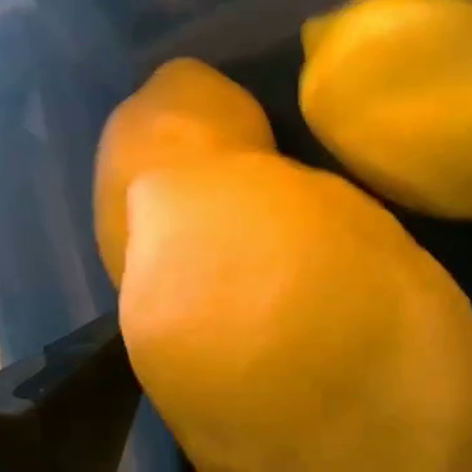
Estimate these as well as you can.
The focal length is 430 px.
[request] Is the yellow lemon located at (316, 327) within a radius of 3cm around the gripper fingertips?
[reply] No.
